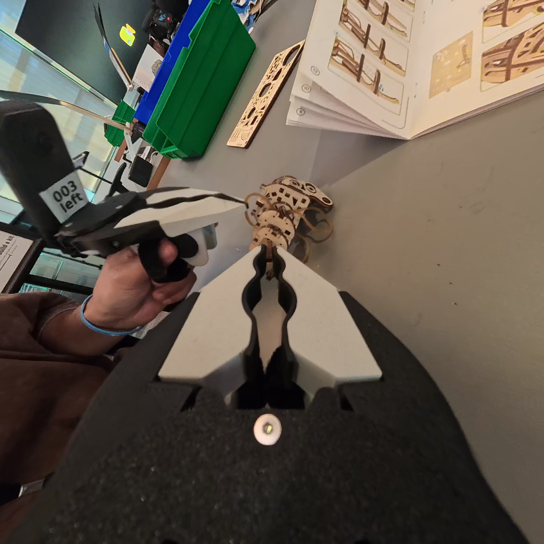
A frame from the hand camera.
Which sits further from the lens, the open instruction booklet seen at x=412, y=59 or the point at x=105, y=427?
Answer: open instruction booklet seen at x=412, y=59
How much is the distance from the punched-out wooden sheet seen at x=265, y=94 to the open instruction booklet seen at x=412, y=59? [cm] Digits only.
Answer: 26.6
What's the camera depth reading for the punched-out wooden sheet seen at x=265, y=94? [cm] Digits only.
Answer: 37.6
